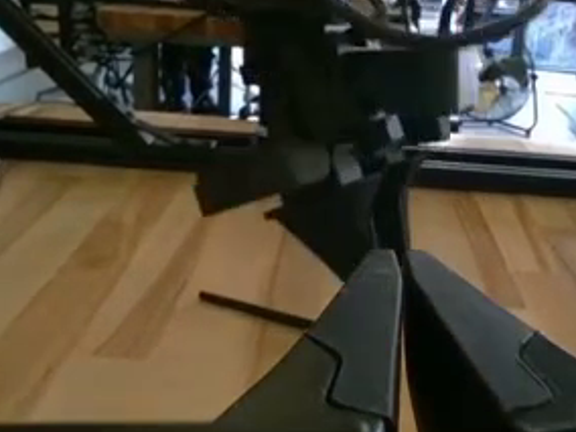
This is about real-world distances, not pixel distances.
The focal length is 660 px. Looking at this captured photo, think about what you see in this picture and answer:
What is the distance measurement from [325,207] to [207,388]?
0.361ft

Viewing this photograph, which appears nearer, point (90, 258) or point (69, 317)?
point (69, 317)

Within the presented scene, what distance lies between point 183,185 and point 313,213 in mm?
288

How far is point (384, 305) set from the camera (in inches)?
3.26

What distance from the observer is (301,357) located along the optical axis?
0.071 m

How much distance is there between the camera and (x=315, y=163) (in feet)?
0.926

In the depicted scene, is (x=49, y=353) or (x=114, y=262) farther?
(x=114, y=262)

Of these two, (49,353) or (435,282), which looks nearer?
(435,282)

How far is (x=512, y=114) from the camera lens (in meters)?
3.537

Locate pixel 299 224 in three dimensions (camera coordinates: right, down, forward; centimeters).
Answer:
(0.6, 0.4, 33.4)

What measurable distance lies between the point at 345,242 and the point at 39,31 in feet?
1.311

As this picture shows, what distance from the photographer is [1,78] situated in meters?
3.877

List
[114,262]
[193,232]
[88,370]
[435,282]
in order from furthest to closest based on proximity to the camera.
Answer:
1. [193,232]
2. [114,262]
3. [88,370]
4. [435,282]

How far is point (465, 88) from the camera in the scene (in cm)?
31.0

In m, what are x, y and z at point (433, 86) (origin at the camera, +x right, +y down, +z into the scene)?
(0.069, -0.062, 0.305)

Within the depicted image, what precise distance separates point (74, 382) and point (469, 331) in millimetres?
306

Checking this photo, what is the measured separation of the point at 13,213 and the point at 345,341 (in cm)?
50.1

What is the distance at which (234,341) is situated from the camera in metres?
0.380

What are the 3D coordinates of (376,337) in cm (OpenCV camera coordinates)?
(1.0, 1.3, 7.4)

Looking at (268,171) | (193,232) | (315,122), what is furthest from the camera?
(193,232)

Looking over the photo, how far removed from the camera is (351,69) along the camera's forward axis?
1.039 feet

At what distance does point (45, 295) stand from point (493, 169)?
1.323ft

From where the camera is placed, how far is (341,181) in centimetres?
30.6
